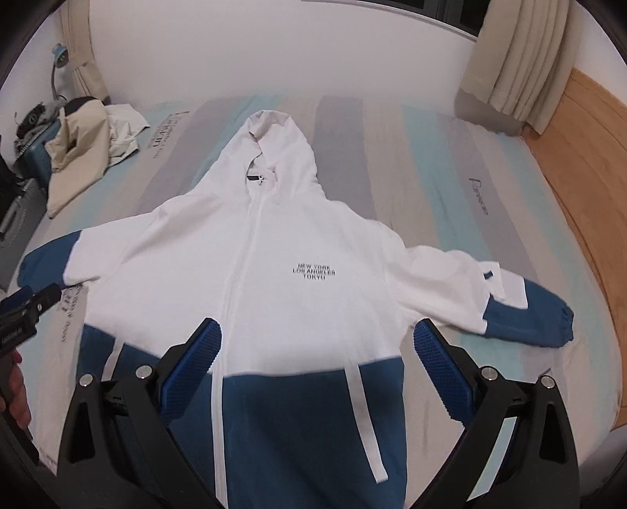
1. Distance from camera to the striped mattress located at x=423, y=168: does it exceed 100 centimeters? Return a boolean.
false
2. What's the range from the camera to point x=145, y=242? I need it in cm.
~36.9 centimeters
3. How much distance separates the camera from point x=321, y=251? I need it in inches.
~15.9 inches
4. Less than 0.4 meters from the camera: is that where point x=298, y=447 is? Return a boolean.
true
